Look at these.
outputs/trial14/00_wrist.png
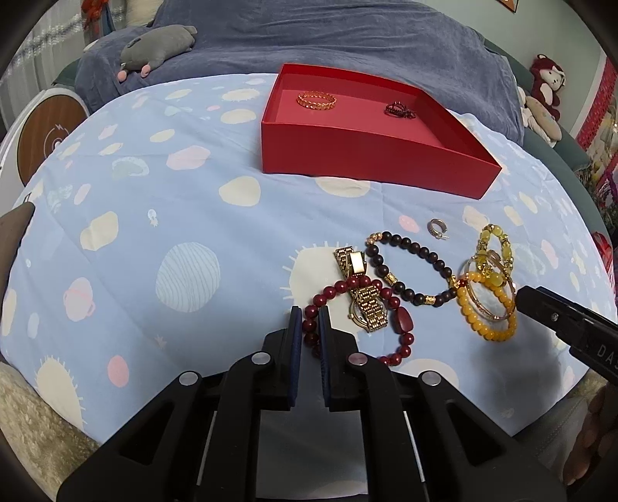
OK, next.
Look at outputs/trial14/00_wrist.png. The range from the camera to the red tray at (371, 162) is 185 millimetres.
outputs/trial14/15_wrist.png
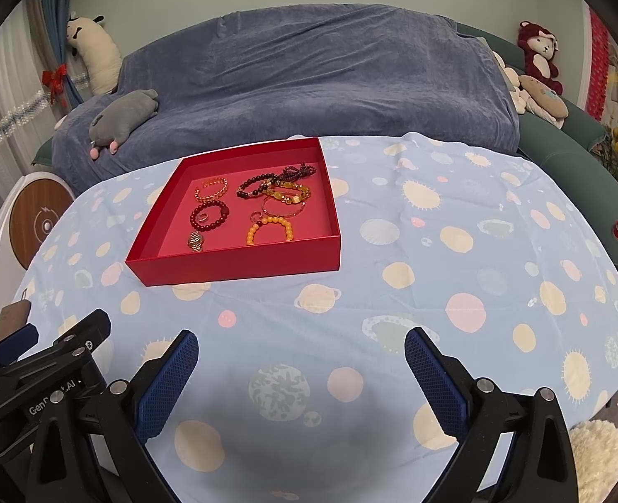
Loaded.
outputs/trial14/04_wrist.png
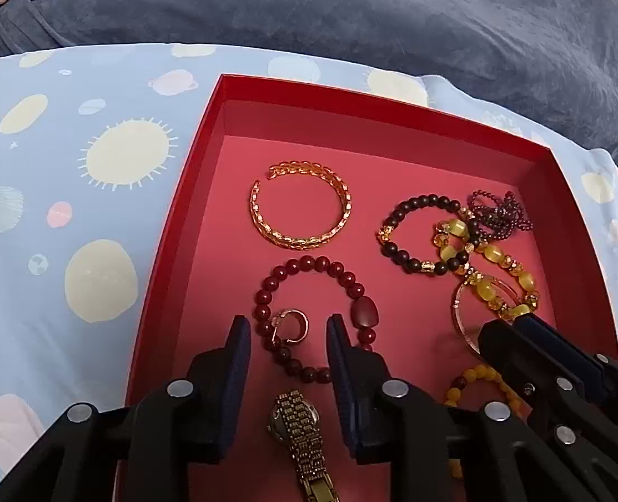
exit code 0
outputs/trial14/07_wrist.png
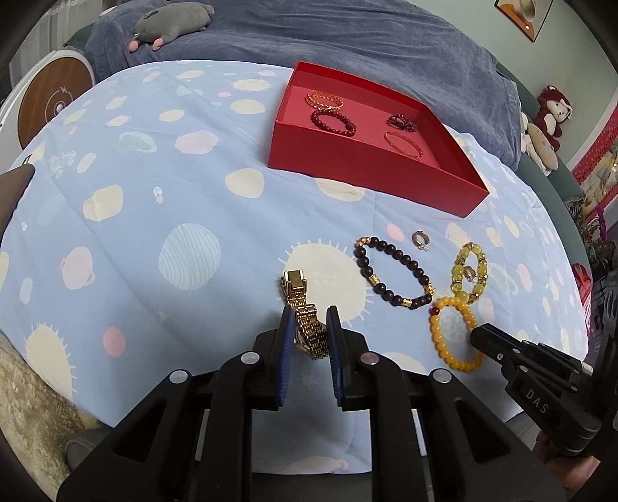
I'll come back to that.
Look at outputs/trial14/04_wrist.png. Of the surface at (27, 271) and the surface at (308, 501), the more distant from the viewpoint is the surface at (27, 271).
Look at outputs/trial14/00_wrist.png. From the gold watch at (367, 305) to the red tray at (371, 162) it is 119 millimetres.
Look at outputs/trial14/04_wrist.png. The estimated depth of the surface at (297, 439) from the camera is 131 millimetres.
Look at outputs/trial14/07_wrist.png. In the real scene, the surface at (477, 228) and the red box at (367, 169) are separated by 174 millimetres, point to point.
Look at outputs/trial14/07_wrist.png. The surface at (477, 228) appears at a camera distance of 248 millimetres.
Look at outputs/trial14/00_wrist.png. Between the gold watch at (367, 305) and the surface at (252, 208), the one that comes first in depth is the gold watch at (367, 305).
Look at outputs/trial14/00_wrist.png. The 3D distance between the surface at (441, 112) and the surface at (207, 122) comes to 327 millimetres.
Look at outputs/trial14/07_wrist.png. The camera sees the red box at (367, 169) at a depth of 202 millimetres.
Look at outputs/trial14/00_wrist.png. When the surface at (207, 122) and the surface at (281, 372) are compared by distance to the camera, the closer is the surface at (281, 372).
